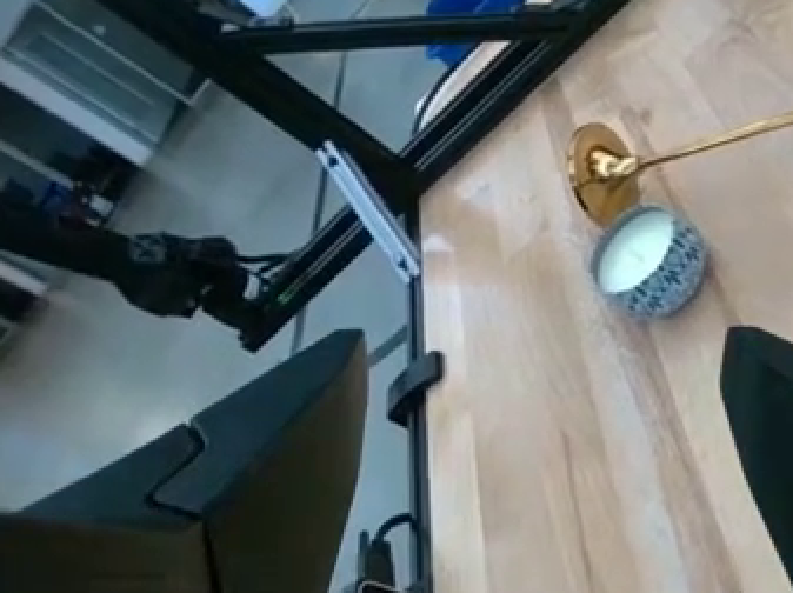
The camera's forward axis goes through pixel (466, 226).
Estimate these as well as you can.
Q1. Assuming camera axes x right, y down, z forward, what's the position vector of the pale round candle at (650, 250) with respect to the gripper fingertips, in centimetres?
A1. (8.7, -0.7, 29.8)

